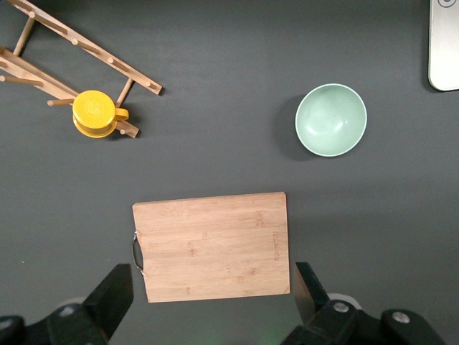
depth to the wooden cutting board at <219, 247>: 0.616 m
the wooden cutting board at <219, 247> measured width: 0.324 m
